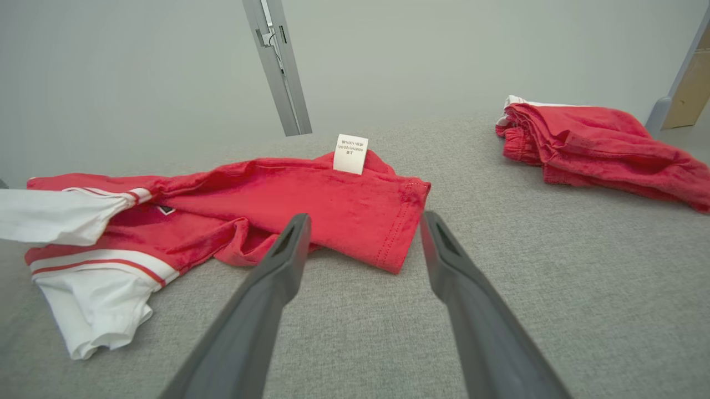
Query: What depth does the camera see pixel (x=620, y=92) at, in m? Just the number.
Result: 0.682
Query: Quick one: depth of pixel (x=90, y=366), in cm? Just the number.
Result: 17.0
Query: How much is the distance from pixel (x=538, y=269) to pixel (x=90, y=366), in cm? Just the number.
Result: 30.9
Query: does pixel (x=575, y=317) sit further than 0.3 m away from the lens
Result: No.
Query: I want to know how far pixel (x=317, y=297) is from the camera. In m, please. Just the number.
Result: 0.188
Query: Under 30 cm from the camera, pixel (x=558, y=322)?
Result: Yes.
